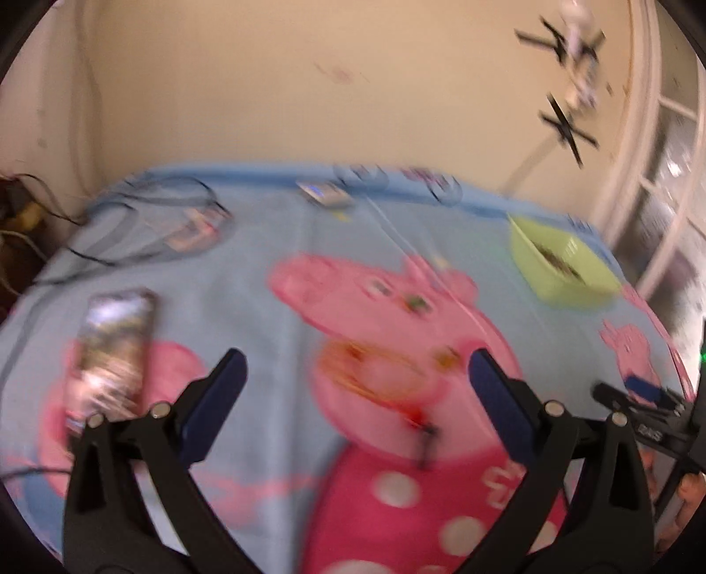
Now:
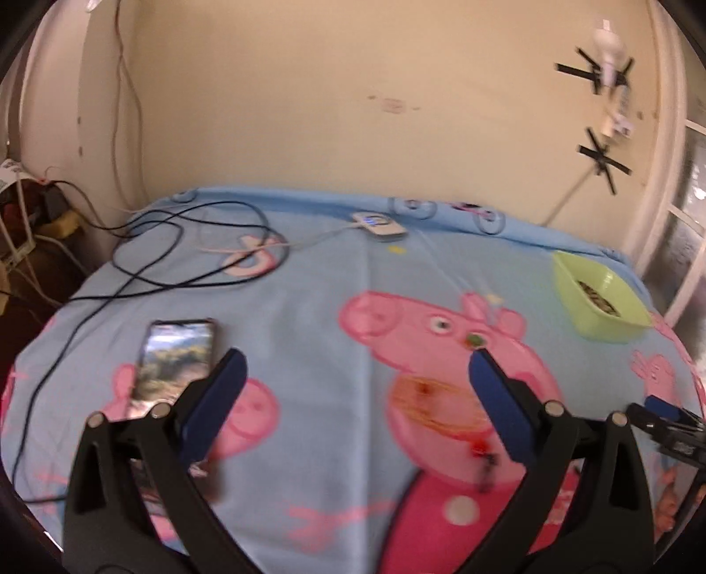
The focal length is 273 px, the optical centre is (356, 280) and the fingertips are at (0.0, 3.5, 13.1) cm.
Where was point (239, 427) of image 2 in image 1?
[165, 393]
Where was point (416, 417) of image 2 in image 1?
[345, 384]
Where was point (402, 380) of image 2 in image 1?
[332, 345]
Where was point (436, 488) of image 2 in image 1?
[367, 463]
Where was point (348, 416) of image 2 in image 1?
[270, 382]
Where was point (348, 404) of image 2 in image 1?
[271, 370]
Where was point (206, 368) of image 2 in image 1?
[143, 340]
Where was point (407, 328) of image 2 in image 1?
[341, 290]
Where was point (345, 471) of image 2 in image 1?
[265, 441]
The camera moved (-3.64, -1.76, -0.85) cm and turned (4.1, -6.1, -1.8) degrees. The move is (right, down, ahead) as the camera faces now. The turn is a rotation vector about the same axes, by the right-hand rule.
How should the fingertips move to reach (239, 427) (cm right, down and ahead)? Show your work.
Same point in image 1: (165, 393)
Lens distortion: too large to triangulate
Depth: about 15.8 cm
Right of the camera: about -8.2 cm
Down from the camera: about 10.3 cm
From the fingertips = (right, down, depth) - fingertips = (-8.2, 10.3, 15.8) - (0.0, 3.5, 13.1) = (-8.2, 6.8, 2.7) cm
Would closing now pinch that exact spot? no
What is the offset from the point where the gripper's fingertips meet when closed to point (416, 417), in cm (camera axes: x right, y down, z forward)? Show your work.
Same point in image 1: (345, 384)
Lens distortion: too large to triangulate
Depth: about 18.2 cm
Right of the camera: about 4.5 cm
Down from the camera: about 10.2 cm
From the fingertips = (right, down, depth) - fingertips = (4.5, 10.2, 18.2) - (0.0, 3.5, 13.1) = (4.5, 6.7, 5.1) cm
Would closing now pinch that exact spot? no
